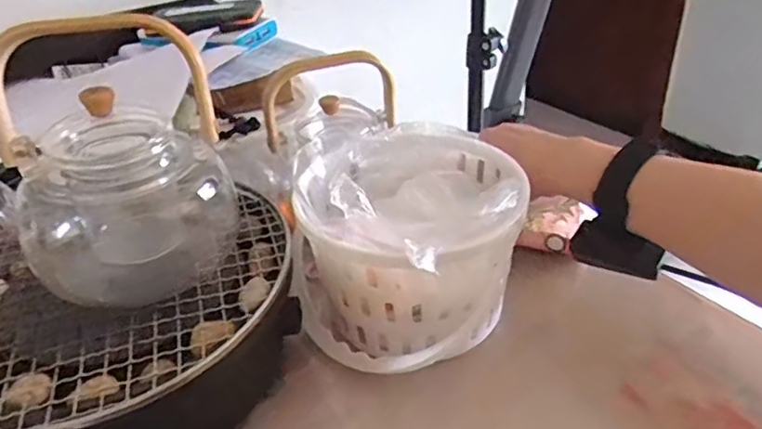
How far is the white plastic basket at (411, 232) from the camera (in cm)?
49.1
